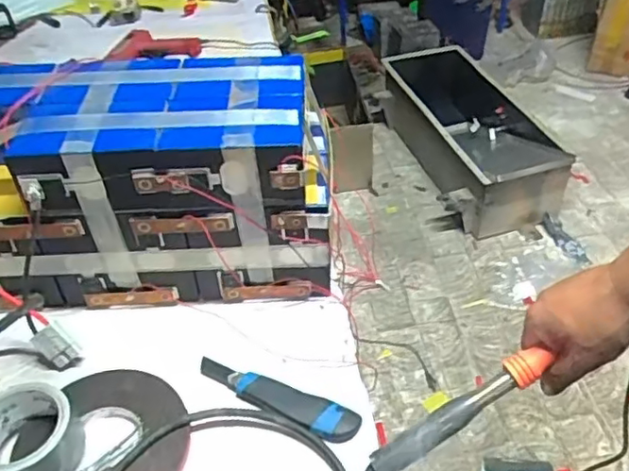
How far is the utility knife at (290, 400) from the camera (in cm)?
66.1
